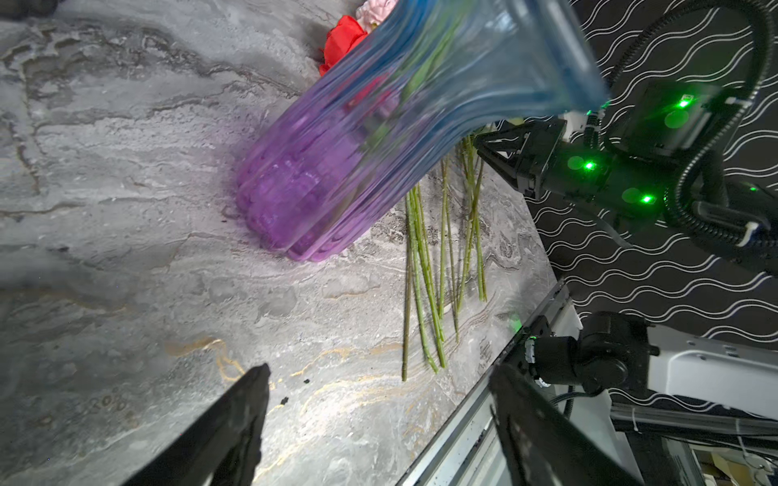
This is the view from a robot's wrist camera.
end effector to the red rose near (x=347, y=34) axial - 303 millimetres
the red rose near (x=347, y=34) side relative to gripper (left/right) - Left
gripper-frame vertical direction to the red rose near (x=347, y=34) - Up
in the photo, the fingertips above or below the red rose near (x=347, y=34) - Below
